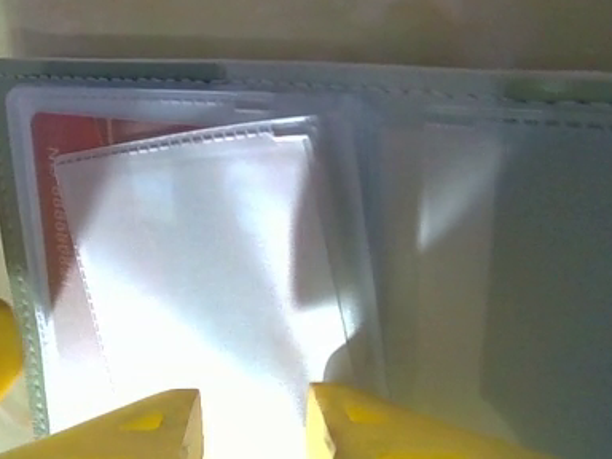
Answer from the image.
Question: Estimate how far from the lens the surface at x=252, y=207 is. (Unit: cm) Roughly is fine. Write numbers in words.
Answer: Nine centimetres.

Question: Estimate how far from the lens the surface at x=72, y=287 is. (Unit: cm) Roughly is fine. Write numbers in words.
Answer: Twelve centimetres.

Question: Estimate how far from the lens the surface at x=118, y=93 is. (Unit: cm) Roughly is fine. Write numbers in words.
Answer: Ten centimetres.

